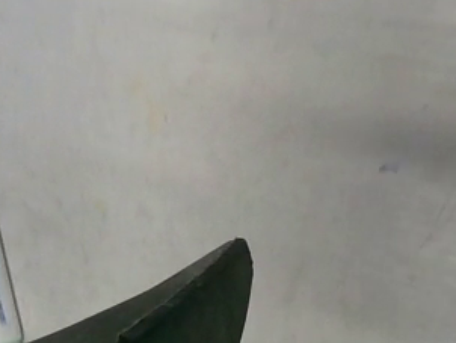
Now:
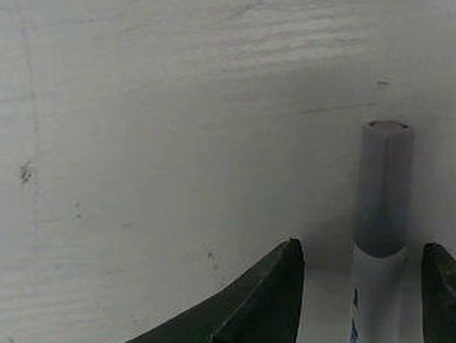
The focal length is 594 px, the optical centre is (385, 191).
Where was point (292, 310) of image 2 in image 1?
on the gripper
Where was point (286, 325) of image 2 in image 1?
on the gripper
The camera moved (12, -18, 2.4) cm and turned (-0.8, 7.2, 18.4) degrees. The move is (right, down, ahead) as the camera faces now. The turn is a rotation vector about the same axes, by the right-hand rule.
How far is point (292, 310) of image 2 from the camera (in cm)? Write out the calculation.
Same point in image 1: it moves with the camera, so can't triangulate
Estimated depth ≈ 13.6 cm
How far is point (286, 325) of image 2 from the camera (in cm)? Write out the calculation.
Same point in image 1: it moves with the camera, so can't triangulate
Estimated depth ≈ 12.9 cm
